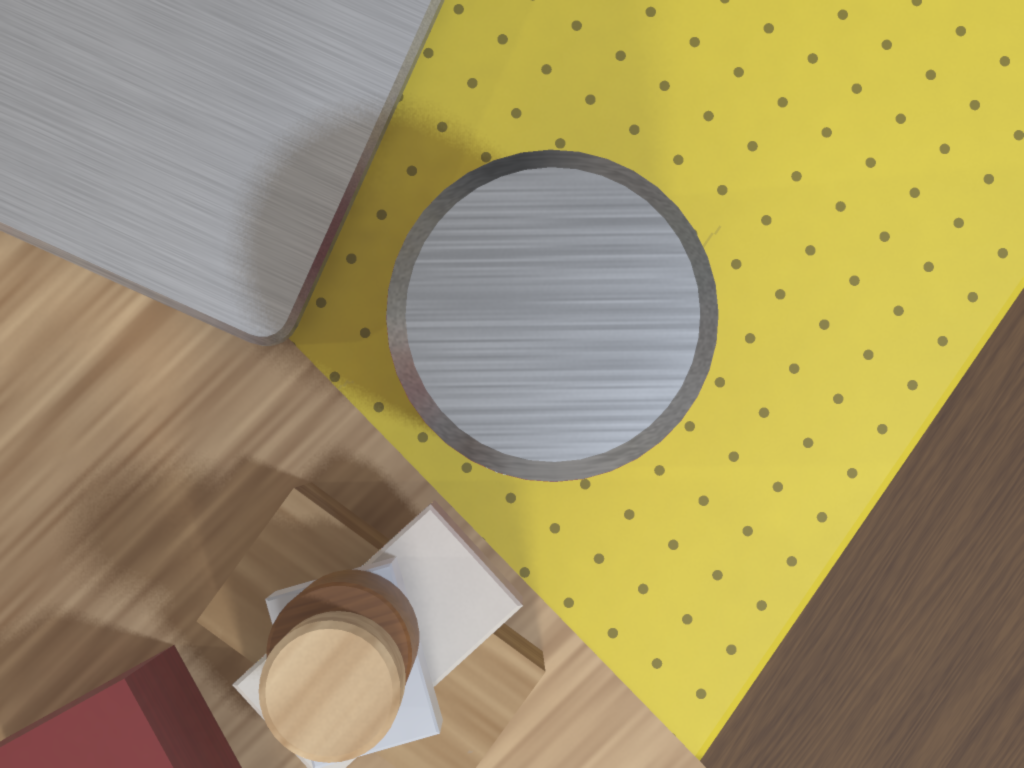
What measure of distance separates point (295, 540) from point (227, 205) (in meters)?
0.089

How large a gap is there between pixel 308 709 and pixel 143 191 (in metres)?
0.184

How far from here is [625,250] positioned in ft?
1.384

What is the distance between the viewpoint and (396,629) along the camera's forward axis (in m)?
0.415

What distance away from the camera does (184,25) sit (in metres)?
0.532

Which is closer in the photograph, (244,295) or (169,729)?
(169,729)

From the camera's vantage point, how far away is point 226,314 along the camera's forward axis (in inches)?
20.92

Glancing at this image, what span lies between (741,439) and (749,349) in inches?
0.90

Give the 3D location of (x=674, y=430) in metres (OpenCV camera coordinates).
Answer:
(0.041, 0.012, 0.543)

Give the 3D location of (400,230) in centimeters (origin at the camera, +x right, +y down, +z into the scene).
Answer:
(-2.8, -3.9, 54.4)

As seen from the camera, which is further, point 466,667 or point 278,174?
point 278,174

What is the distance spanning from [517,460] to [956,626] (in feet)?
2.828

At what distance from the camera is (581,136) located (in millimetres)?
544

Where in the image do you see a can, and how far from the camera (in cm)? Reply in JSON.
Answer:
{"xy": [552, 315], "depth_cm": 42.2}

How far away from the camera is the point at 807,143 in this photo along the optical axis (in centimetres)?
54.4

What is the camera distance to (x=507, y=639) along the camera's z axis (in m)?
0.509

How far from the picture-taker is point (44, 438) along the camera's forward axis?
0.543 m

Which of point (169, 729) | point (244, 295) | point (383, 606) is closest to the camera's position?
point (383, 606)
